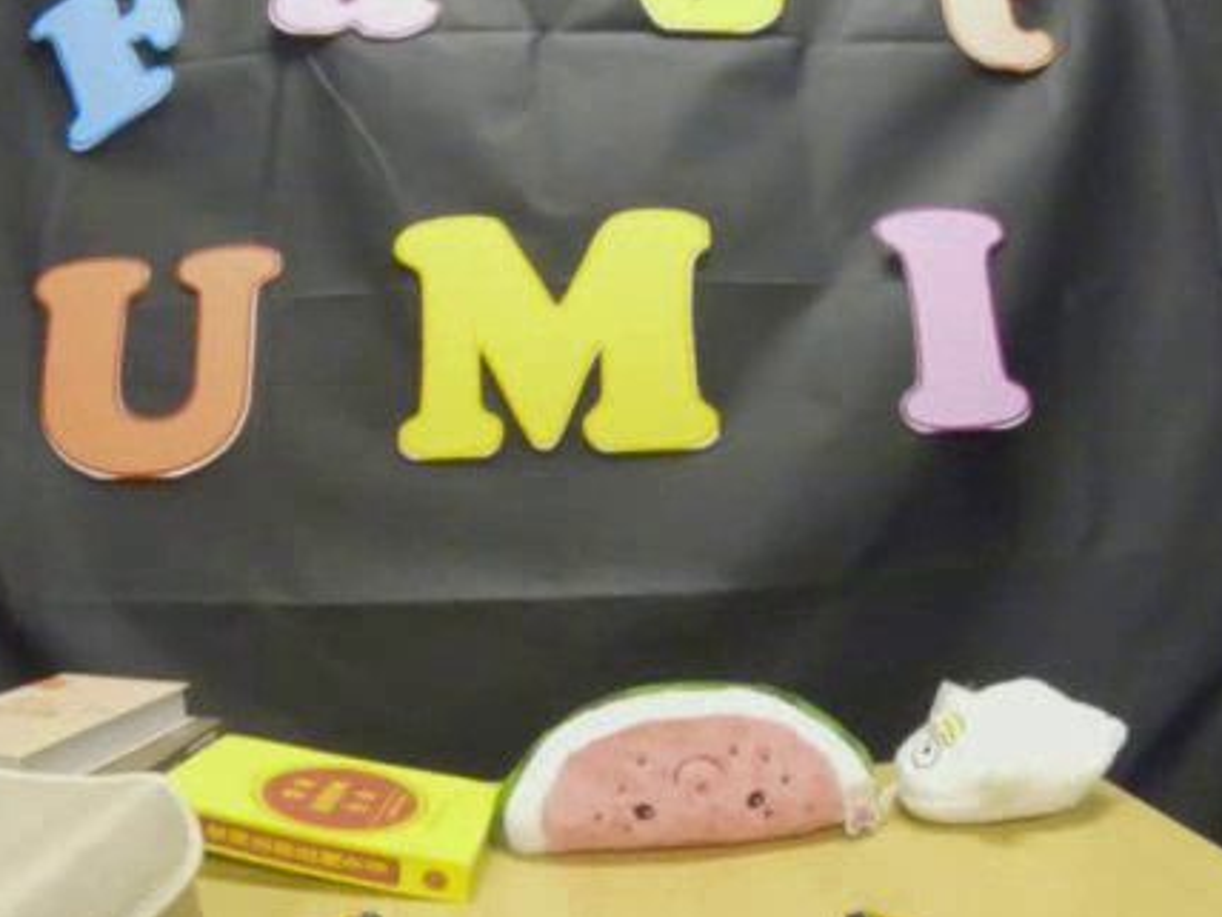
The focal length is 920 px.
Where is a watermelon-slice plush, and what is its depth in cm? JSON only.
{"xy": [672, 767], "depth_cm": 68.0}
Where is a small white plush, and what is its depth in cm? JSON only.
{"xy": [1015, 747], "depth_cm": 66.6}
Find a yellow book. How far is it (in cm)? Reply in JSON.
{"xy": [304, 809], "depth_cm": 63.0}
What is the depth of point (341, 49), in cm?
100.6
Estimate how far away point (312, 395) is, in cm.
100.6
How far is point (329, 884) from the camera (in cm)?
60.2
